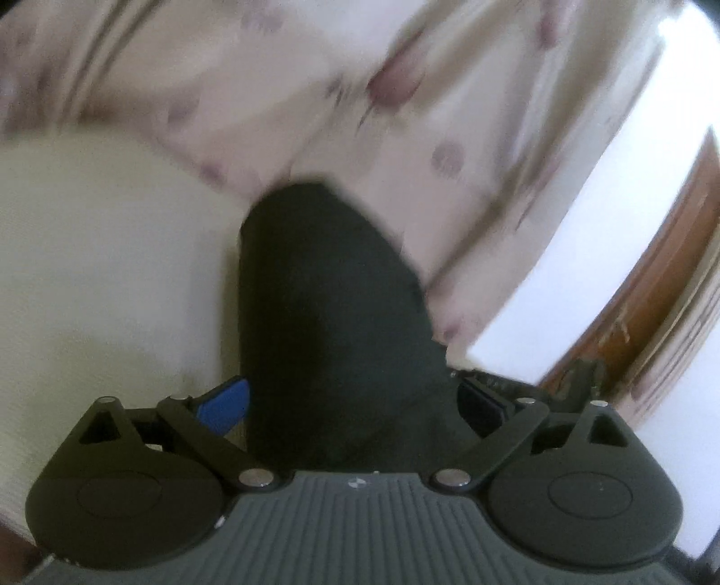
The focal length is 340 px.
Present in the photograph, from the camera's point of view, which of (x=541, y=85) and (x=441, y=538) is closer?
(x=441, y=538)

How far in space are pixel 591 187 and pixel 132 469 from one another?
109.8 cm

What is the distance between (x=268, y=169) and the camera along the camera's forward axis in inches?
24.96

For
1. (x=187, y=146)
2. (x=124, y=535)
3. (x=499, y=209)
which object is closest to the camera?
(x=124, y=535)

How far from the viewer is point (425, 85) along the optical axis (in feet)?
1.763

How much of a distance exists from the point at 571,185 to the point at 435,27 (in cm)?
53.9

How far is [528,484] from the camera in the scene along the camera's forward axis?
5.5 centimetres

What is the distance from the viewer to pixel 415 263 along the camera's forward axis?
2.578ft

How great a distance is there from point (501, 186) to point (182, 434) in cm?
81.8

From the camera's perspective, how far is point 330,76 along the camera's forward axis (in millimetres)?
557

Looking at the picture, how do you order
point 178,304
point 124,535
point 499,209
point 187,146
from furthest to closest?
point 499,209, point 187,146, point 178,304, point 124,535

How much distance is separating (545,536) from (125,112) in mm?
797

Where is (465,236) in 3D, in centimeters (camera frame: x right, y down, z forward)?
(26.8, -17.0, 76.6)

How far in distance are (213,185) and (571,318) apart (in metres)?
1.156

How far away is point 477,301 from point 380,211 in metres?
0.363

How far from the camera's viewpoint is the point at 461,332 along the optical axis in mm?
911

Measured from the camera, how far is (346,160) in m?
0.621

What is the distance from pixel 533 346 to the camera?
103.2cm

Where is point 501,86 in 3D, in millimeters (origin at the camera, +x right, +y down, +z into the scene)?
(328, -492, 579)

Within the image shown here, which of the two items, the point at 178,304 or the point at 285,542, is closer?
the point at 285,542

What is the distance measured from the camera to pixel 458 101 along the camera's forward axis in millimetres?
585

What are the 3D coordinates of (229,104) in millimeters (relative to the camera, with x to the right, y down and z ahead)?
(-249, -405, 551)

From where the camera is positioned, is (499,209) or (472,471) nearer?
(472,471)
